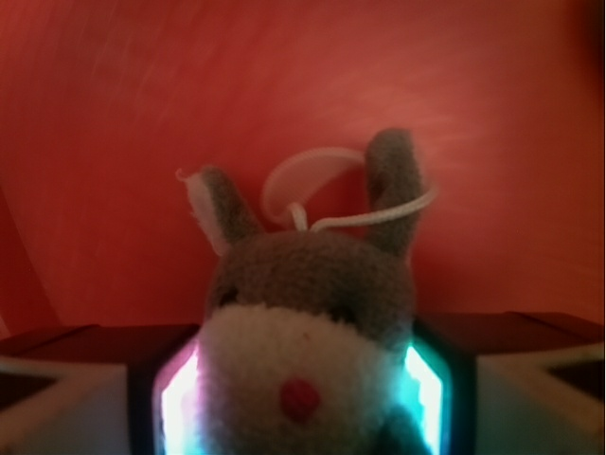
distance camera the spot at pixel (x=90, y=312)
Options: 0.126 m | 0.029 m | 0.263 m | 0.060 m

0.126 m

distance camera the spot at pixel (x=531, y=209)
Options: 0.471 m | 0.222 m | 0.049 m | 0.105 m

0.105 m

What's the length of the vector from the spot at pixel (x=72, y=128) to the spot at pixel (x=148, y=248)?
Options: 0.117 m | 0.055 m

0.055 m

